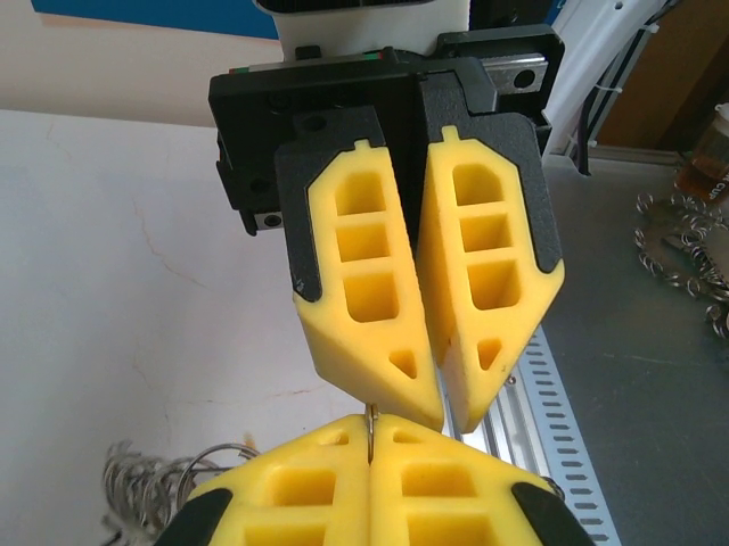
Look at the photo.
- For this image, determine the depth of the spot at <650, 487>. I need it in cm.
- 36.9 centimeters.
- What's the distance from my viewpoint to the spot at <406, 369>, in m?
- 0.092 meters.
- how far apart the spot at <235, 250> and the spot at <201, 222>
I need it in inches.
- 2.5 inches.
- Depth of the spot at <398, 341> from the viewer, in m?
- 0.090 meters.
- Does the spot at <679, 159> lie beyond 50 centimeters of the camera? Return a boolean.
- True
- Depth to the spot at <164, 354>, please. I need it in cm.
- 40.3 centimeters.
